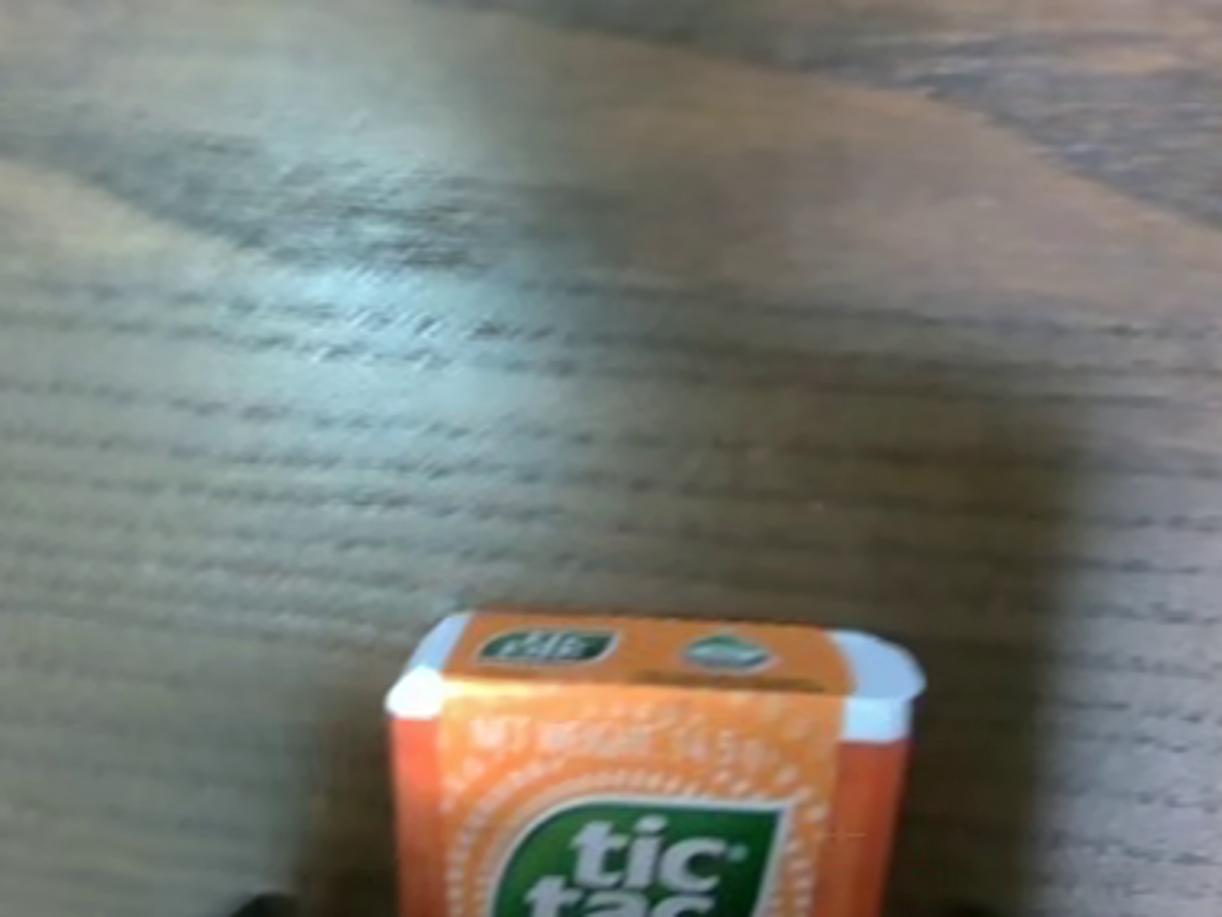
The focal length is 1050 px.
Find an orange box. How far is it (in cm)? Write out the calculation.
Pixel: (651, 760)
Edges: (400, 884), (882, 884)
Span in pixels = 882 − 400 = 482 px
Real span ≈ 3.5 cm
Depth = focal length × real span ÷ span in pixels = 1050 × 3.5 ÷ 482 = 7.6 cm
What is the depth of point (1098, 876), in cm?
9.4
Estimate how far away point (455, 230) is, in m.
0.080
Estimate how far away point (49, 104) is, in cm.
7.9
